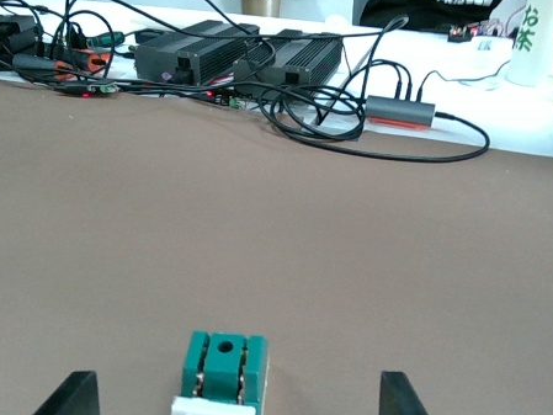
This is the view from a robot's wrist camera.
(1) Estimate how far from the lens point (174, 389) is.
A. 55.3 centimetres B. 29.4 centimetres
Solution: B. 29.4 centimetres
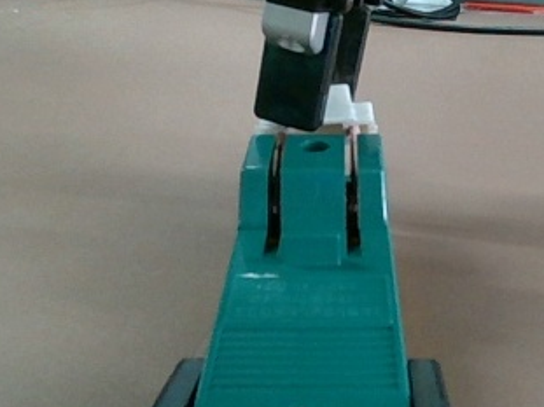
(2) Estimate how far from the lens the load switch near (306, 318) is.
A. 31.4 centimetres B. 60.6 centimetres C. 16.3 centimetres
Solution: C. 16.3 centimetres
